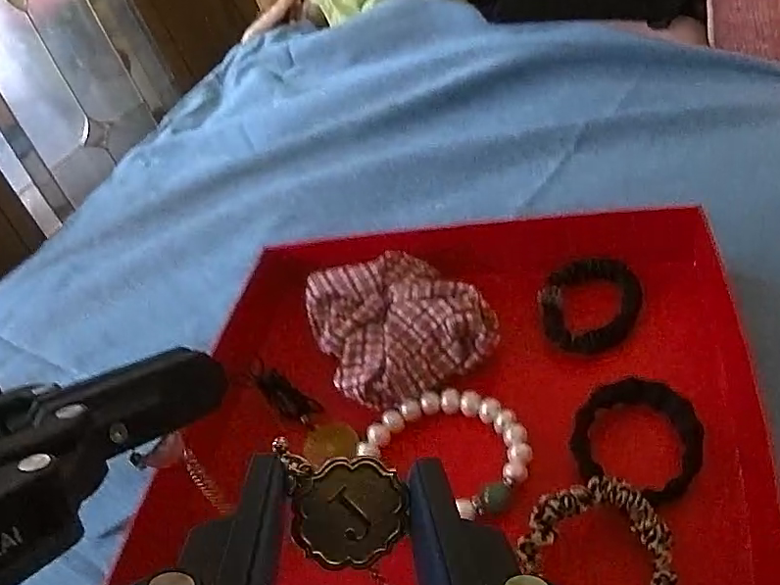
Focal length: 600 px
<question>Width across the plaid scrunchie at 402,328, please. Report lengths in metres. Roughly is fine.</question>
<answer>0.07 metres</answer>
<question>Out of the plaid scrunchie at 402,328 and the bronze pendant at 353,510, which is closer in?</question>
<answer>The bronze pendant</answer>
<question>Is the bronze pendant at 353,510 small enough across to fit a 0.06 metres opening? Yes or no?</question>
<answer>Yes</answer>
